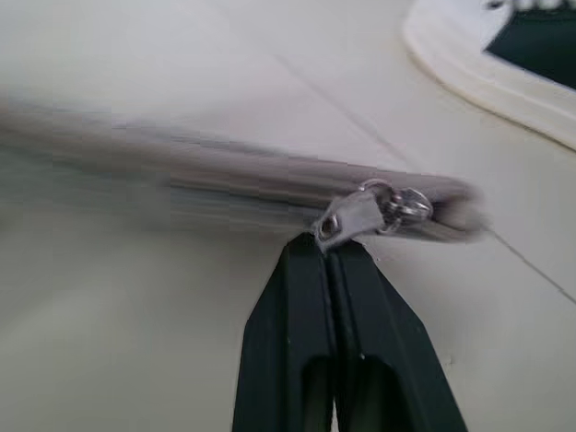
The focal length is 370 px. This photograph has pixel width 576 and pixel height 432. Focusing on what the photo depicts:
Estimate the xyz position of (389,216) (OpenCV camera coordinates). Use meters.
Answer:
(0.023, 0.000, 0.082)

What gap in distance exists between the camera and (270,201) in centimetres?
8.4

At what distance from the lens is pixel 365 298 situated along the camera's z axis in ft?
0.21

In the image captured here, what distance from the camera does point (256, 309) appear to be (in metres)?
0.07

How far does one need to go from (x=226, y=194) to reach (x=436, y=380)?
5.6cm

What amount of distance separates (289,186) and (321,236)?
0.01 m

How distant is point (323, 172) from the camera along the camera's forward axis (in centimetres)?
8.5

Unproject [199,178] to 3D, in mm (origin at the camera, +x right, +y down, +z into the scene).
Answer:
(-20, -9, 83)

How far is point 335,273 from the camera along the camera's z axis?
70 millimetres

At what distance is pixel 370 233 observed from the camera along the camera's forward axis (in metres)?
0.08

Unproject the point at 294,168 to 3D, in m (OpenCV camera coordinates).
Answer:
(0.002, -0.011, 0.085)

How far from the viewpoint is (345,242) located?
0.08 m

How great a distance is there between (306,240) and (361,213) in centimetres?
1.3

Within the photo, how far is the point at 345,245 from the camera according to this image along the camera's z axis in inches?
3.01

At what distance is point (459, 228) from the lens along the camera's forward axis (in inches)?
3.54
